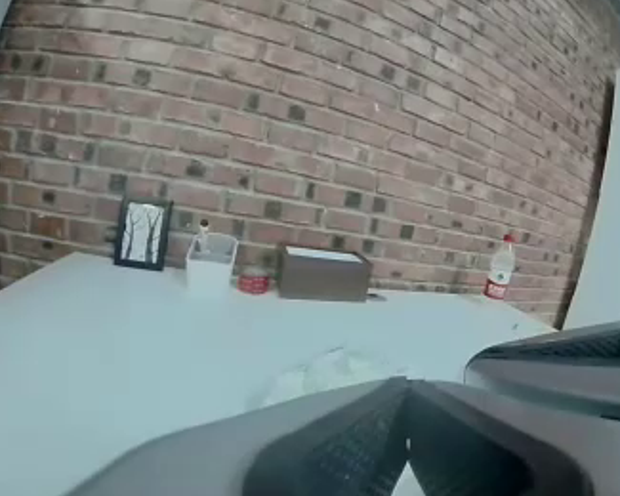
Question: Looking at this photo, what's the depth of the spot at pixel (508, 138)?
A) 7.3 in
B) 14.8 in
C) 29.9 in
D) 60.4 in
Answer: C

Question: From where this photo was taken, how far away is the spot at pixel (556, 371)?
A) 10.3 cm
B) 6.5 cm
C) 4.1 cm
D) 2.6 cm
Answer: B

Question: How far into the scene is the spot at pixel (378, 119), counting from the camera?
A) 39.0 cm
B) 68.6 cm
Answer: B

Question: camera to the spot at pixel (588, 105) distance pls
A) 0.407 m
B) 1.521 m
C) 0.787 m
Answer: C

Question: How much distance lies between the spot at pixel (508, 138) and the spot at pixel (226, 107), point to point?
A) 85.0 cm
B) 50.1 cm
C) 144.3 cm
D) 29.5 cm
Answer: A

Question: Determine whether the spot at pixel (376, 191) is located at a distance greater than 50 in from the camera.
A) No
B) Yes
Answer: A

